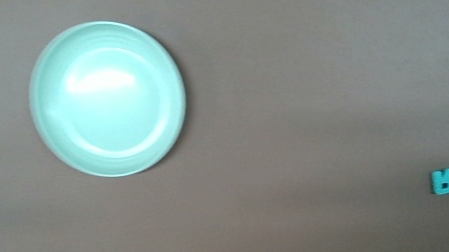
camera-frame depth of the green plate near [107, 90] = 0.522 m
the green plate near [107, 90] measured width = 0.202 m
